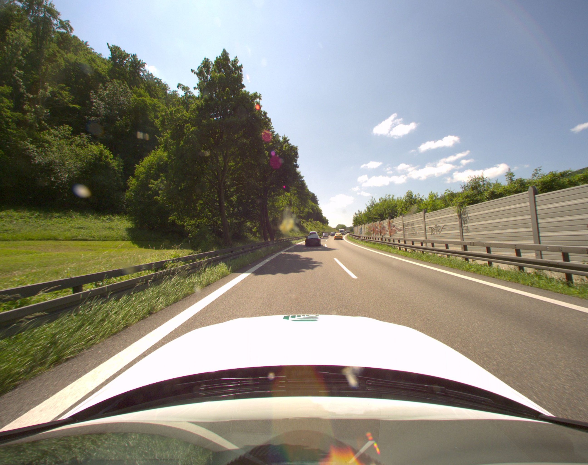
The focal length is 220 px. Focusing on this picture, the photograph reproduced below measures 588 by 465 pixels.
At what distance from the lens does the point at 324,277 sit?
7572 millimetres

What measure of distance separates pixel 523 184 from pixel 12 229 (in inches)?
1518

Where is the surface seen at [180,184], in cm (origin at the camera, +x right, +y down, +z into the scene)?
(-847, -333, 1588)

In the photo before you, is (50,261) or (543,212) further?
(50,261)

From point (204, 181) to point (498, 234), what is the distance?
56.8ft

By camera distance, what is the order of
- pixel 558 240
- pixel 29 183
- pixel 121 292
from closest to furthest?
pixel 121 292 → pixel 558 240 → pixel 29 183

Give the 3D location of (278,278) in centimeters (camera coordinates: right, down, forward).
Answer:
(-65, 159, 740)

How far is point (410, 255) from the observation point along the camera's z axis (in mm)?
14081

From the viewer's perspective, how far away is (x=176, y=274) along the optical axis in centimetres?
578

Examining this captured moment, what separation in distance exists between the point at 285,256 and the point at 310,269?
5591mm

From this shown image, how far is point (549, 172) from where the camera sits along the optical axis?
36.2 feet

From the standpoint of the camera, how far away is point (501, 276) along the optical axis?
7.46 metres

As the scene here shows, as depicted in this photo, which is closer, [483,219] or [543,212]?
[543,212]

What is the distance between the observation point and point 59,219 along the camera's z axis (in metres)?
24.9

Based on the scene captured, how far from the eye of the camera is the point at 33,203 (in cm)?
3242

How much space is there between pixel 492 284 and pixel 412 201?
2109 centimetres

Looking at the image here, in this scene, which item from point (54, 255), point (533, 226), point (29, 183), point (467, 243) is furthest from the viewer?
point (29, 183)

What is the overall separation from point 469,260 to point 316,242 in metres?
16.4

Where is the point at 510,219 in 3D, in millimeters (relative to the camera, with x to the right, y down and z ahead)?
(9220, -506, 9572)

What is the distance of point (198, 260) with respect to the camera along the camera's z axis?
25.5 feet

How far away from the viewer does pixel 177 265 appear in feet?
21.4

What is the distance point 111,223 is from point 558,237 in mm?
40120
